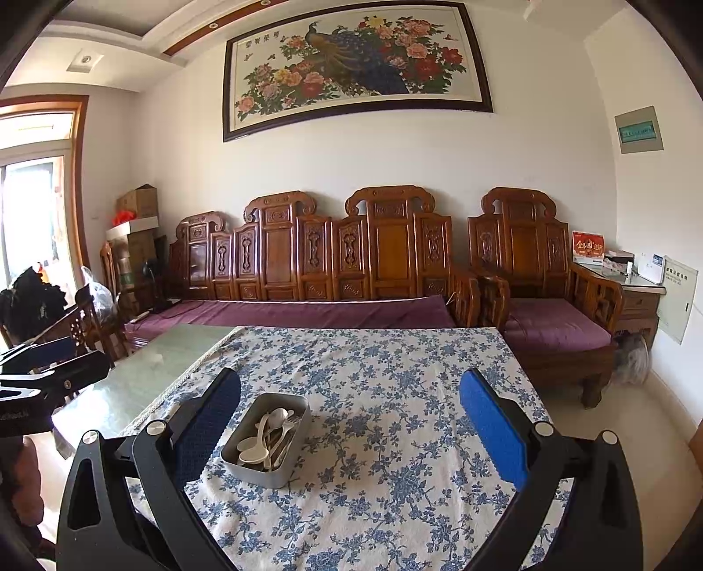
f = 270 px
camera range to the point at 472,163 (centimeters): 136
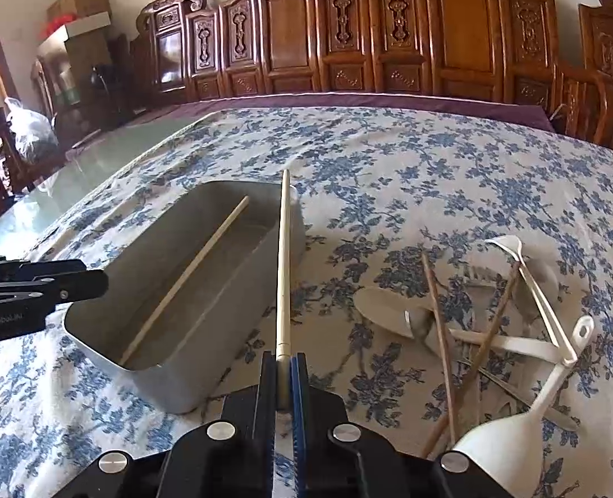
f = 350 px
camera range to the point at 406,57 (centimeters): 111
